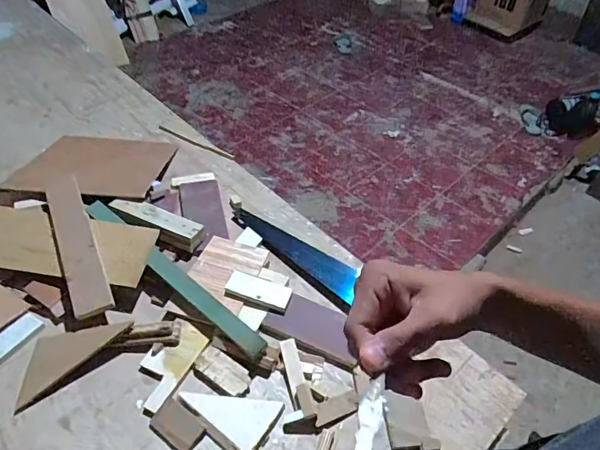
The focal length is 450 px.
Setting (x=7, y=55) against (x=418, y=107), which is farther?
(x=418, y=107)

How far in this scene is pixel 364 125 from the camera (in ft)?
7.924

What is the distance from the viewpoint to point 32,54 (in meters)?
1.639

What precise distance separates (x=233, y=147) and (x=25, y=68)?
0.959 metres

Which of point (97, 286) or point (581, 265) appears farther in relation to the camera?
point (581, 265)

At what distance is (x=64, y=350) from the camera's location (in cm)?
80.3

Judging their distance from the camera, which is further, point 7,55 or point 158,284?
point 7,55

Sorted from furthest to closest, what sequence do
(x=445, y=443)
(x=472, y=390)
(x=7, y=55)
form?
(x=7, y=55)
(x=472, y=390)
(x=445, y=443)

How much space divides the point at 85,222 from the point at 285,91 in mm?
1977

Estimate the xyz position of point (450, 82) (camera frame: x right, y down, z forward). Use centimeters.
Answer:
(90.7, -85.6, 271.8)

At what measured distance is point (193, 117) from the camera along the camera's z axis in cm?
258.0

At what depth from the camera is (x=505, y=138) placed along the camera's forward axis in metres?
2.288

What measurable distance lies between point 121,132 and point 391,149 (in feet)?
4.424

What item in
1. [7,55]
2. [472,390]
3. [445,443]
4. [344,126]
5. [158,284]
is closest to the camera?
[445,443]

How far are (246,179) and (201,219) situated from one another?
0.652ft

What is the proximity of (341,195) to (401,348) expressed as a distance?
5.796 ft

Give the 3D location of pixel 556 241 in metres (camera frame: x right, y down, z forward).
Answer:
(1.130, 0.072, 1.947)

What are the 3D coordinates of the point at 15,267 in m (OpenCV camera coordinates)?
(-0.551, 0.083, 0.904)

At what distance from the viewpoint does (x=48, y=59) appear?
5.289 feet

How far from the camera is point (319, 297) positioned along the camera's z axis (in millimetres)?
905

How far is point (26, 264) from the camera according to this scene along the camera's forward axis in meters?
0.903

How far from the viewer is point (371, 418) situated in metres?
0.255

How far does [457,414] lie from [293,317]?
336 mm
